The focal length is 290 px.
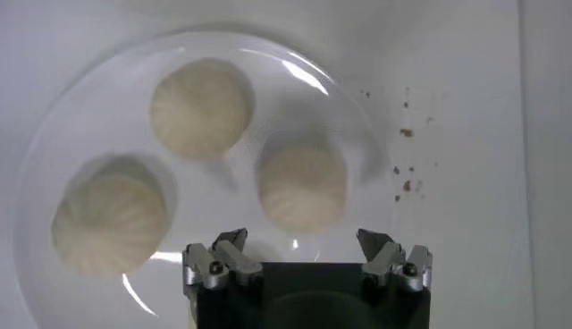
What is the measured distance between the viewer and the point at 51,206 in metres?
0.240

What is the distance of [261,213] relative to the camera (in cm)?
27.7

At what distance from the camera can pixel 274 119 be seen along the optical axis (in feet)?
0.910

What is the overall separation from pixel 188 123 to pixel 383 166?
18.7cm

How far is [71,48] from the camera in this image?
255mm

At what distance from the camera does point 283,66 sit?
26.6 cm

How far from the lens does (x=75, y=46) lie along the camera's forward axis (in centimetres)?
25.6

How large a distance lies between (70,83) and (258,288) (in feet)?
0.812

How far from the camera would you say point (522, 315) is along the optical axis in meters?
0.325

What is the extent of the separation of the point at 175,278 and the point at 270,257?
0.087m

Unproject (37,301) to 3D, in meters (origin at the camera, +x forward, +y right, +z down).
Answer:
(0.244, -0.211, 0.114)

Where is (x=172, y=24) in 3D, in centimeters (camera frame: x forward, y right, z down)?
(26.9, -10.8, -13.1)

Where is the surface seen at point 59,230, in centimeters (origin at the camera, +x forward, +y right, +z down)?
(21.2, -16.8, 4.7)

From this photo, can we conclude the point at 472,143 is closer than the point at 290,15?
No

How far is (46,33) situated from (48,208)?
0.151 meters

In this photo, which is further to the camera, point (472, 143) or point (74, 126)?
point (472, 143)

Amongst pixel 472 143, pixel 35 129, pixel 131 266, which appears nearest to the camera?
pixel 131 266

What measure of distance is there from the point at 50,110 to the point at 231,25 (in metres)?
0.177

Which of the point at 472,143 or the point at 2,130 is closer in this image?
the point at 2,130

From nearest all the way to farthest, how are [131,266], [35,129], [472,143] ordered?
[131,266], [35,129], [472,143]

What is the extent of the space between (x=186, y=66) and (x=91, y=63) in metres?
0.085

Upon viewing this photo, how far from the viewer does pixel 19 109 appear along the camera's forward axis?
24.8 centimetres

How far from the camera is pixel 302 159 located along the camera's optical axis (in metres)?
0.283
